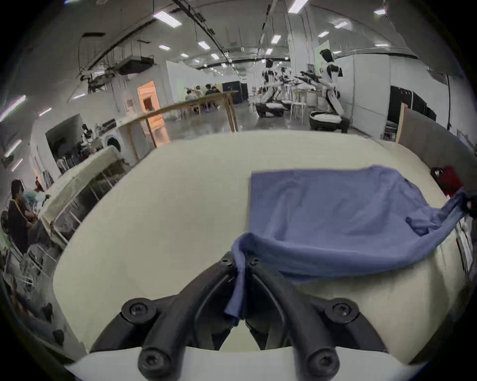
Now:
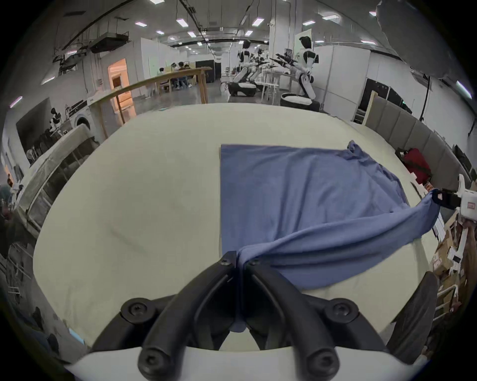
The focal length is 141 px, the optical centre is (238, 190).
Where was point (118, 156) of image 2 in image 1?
[144, 192]
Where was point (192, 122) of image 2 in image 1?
[222, 155]
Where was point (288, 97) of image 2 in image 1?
[316, 116]
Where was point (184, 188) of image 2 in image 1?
[212, 250]
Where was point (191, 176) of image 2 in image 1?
[220, 234]
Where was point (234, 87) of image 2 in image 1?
[262, 108]
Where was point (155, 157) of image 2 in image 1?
[181, 202]
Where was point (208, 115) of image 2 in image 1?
[238, 147]
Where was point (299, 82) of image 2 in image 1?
[326, 98]
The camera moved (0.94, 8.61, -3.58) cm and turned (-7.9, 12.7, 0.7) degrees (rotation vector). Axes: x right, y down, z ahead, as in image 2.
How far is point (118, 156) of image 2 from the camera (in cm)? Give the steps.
Same point in image 1: (144, 192)
Lens distortion: too large to triangulate
Depth by eye: about 40.1 cm
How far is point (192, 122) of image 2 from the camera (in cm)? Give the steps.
Same point in image 1: (222, 155)
Lens distortion: too large to triangulate
Depth by eye: about 57.5 cm
